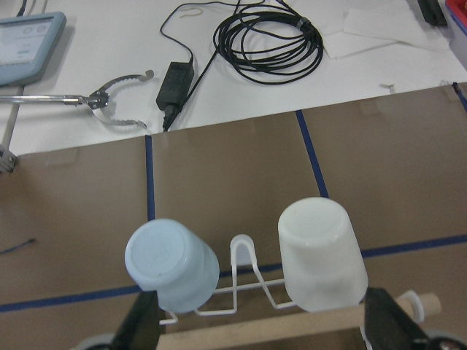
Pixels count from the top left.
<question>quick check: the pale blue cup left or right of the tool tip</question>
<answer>Left, judging by the image.</answer>
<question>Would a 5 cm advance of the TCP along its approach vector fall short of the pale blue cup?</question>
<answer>yes</answer>
